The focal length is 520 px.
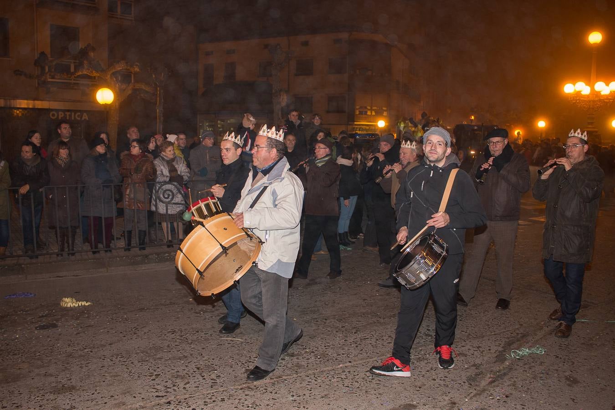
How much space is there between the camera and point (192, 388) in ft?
13.5

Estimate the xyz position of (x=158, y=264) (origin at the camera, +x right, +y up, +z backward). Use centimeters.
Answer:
(-237, -94, -820)

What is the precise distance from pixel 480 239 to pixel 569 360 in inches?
67.6

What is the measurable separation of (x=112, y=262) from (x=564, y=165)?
21.1 feet

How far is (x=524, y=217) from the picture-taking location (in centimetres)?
1345

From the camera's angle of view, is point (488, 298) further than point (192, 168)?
No

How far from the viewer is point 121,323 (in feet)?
18.3

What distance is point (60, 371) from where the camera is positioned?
441 cm

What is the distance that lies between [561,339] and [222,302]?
367cm

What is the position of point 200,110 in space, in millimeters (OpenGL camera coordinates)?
(-9077, 7959, -43719)

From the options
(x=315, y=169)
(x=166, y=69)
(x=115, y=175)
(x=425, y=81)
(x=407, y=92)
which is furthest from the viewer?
(x=425, y=81)

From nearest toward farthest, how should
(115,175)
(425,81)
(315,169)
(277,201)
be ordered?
(277,201) → (315,169) → (115,175) → (425,81)

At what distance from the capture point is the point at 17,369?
4441mm

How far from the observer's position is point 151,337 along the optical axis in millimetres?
5180

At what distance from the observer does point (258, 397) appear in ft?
13.0

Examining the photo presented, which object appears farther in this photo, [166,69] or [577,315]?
[166,69]

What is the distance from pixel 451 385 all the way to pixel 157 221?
589 cm

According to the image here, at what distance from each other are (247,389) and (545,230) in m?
3.53

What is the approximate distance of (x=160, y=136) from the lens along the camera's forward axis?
429 inches

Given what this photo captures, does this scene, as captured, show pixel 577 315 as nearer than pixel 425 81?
Yes

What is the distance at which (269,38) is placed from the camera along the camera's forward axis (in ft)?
149

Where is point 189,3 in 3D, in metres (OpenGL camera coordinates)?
(-9.66, 16.53, -42.38)

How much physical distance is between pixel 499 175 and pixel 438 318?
7.05ft
